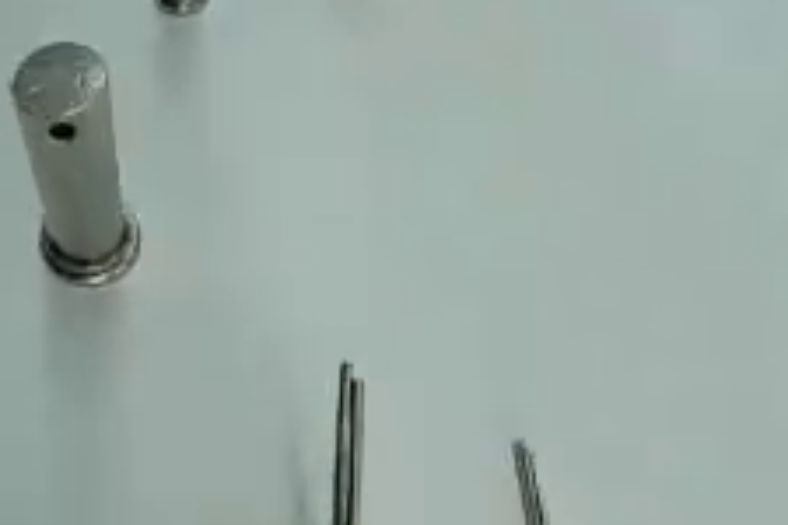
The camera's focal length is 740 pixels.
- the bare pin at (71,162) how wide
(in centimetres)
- 1.9 cm
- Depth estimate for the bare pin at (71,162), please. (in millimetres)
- 147 mm
